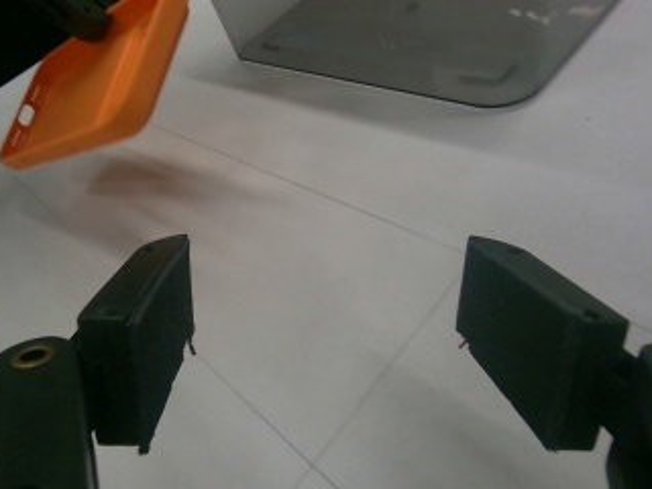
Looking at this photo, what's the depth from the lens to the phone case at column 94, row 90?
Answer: Approx. 20.7 centimeters.
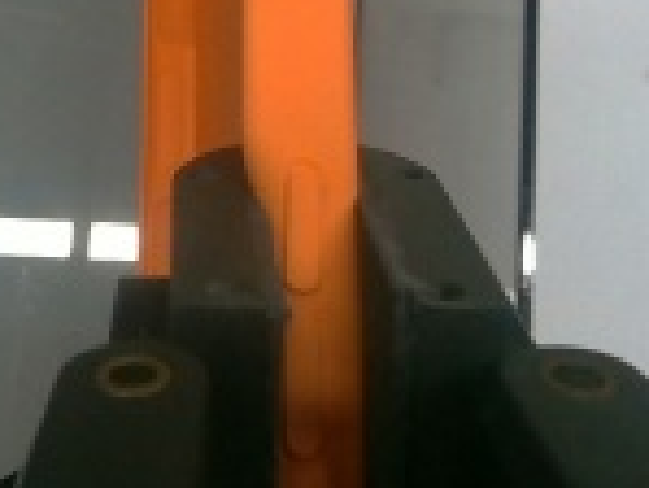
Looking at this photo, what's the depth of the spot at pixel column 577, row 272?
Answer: Approx. 20.7 centimeters.
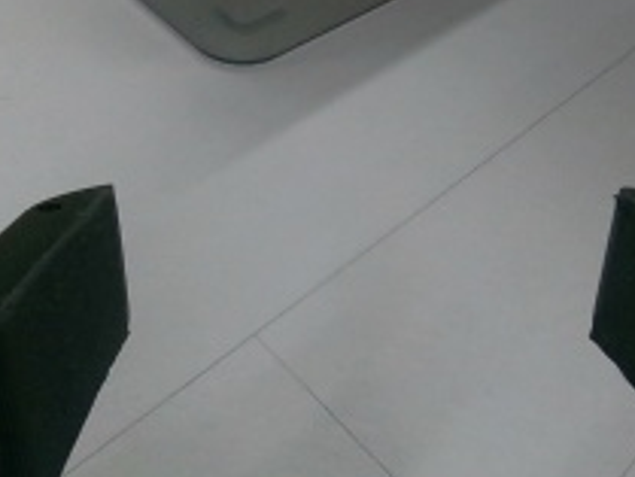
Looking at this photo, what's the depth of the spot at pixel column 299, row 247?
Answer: Approx. 19.8 centimeters.
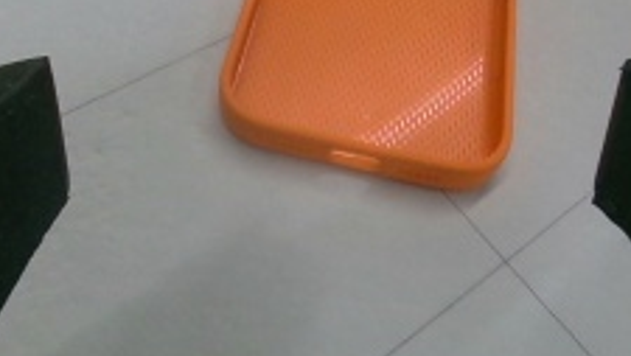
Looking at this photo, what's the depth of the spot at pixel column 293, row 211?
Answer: Approx. 14.7 centimeters.
